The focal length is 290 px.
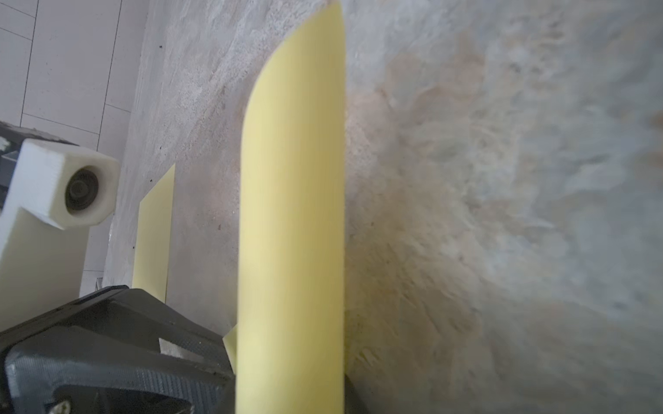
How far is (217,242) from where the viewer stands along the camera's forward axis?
0.578 feet

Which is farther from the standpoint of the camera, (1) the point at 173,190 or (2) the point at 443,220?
(1) the point at 173,190

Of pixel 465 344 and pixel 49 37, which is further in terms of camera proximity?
pixel 49 37

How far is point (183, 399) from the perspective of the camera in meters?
0.111

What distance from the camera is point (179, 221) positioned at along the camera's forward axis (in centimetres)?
23.2

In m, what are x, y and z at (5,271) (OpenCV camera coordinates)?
(-0.138, 0.025, 0.103)

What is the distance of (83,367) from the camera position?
3.87 inches

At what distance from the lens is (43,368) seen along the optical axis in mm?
96

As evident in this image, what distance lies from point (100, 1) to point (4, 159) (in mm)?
672

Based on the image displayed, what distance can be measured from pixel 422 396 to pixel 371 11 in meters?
0.119

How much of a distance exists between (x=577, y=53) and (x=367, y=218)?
59mm

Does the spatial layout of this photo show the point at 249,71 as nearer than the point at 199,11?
Yes

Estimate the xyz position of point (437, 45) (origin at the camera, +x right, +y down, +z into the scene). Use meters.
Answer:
(0.030, -0.044, 0.093)

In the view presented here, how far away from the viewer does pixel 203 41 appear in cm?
25.0

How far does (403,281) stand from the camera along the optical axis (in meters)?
0.088

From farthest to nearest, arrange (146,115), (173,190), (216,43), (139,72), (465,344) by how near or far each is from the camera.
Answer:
(139,72), (146,115), (173,190), (216,43), (465,344)

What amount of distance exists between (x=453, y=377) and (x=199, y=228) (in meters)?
0.178

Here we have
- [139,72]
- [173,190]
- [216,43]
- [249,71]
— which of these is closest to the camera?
[249,71]

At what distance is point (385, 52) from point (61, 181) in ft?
0.452

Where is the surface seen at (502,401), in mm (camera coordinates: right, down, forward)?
(36, 39, 68)

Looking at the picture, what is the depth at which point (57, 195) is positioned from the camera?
109 mm

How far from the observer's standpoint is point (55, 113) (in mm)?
517

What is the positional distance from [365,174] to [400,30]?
0.149 feet
